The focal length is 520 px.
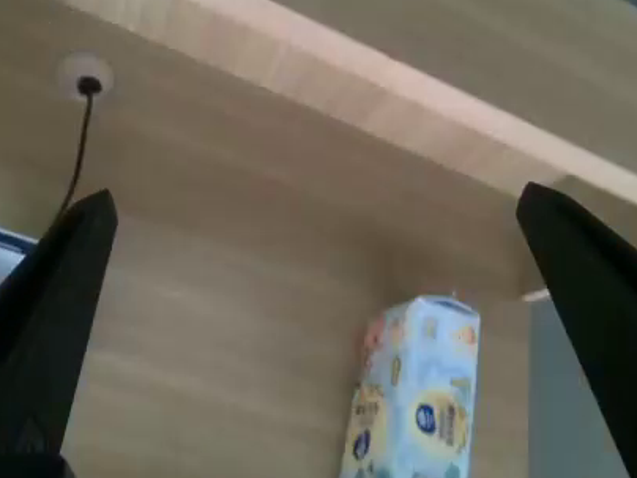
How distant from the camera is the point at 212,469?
0.481 m

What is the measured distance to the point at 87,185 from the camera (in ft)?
1.613

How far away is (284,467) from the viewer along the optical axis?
510mm

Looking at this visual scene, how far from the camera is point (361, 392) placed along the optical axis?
0.548m

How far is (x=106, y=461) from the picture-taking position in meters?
0.444

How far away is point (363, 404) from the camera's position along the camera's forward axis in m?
0.538
